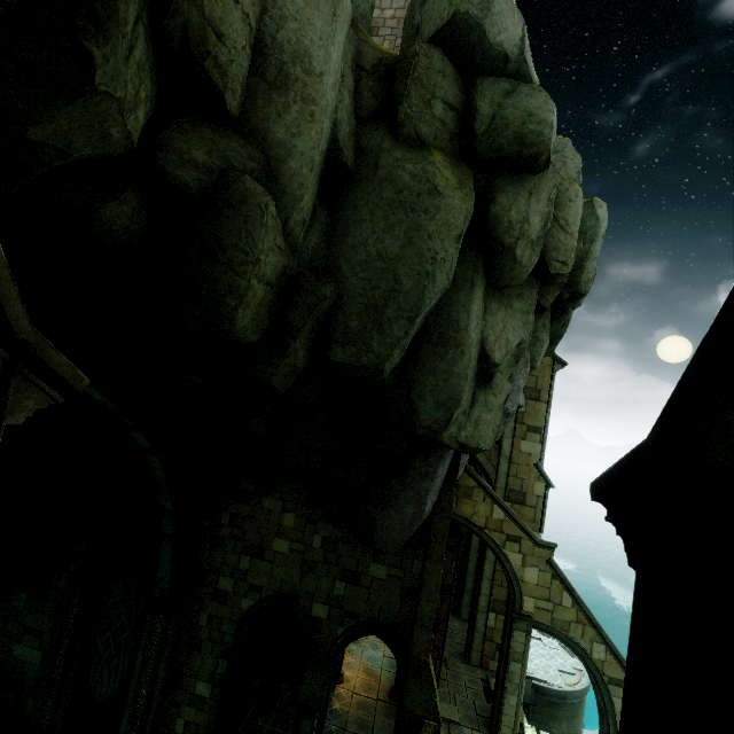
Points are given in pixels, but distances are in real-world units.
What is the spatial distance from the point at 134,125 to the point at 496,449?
1897cm

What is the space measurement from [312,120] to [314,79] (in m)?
0.64

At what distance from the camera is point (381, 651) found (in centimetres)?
1767

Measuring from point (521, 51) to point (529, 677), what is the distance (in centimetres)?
2492

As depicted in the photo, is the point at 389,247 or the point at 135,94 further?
the point at 389,247

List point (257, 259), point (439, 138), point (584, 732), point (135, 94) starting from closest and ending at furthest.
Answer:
point (135, 94), point (257, 259), point (439, 138), point (584, 732)

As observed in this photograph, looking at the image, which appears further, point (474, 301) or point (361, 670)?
point (361, 670)

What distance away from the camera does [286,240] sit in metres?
7.06

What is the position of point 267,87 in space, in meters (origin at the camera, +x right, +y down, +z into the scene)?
(-1.69, -4.74, 6.23)

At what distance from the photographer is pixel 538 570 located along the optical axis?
47.2 ft

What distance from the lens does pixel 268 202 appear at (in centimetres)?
604

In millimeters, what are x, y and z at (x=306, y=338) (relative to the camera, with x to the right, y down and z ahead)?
(-1308, -610, 7973)

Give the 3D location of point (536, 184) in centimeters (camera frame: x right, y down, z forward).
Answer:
(415, -449, 901)

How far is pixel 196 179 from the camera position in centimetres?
561

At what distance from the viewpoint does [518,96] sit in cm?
862

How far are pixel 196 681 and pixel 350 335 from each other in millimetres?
12418

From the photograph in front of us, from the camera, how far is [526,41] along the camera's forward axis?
863 centimetres

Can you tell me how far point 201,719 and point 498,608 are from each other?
13.5 metres

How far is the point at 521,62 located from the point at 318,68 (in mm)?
5145

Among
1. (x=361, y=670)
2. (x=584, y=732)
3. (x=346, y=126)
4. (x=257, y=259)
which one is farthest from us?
(x=584, y=732)

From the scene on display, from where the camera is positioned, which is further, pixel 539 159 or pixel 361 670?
pixel 361 670

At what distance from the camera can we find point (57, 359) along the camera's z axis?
350 centimetres

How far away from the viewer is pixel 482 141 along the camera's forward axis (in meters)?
8.65
